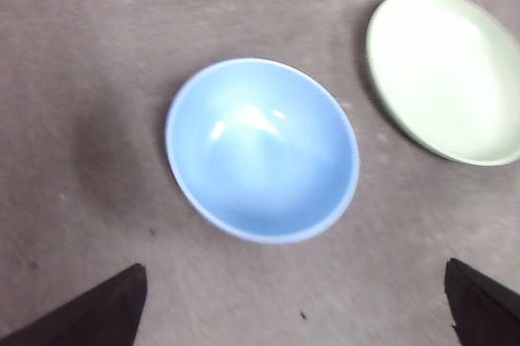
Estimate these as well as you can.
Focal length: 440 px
**Question:** Someone wants to drag the green plate seen at x=456, y=81 to the blue bowl seen at x=263, y=151. Do they drag it right or left in the picture? Answer in JSON.
**Answer:** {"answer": "left"}

**Question:** For the green plate seen at x=456, y=81 to reach the blue bowl seen at x=263, y=151, which vertical direction in the image does it need to move? Answer in JSON.
**Answer:** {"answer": "down"}

**Question:** Would the fingertips overshoot the green plate seen at x=456, y=81 if the gripper advanced 20 cm? Answer in JSON.
**Answer:** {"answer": false}

